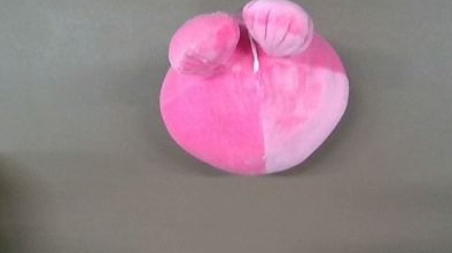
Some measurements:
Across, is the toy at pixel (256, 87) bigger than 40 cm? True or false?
False.
